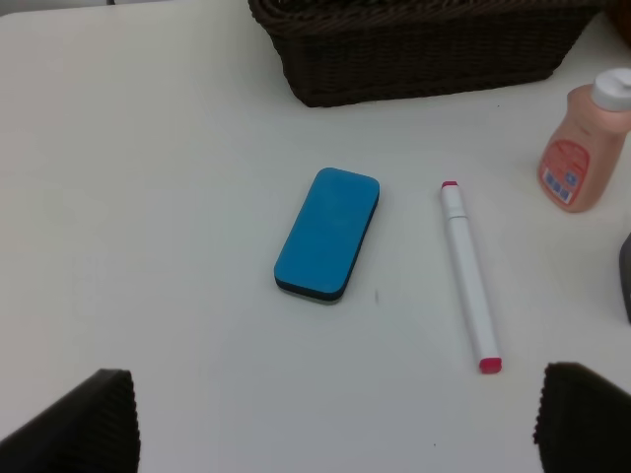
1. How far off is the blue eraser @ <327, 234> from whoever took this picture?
41.5 centimetres
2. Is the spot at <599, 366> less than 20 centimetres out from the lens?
nope
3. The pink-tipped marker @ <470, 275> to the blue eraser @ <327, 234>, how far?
10.1 centimetres
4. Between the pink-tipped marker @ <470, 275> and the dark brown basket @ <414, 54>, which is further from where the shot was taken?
the dark brown basket
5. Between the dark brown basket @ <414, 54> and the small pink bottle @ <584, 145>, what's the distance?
14.9 centimetres
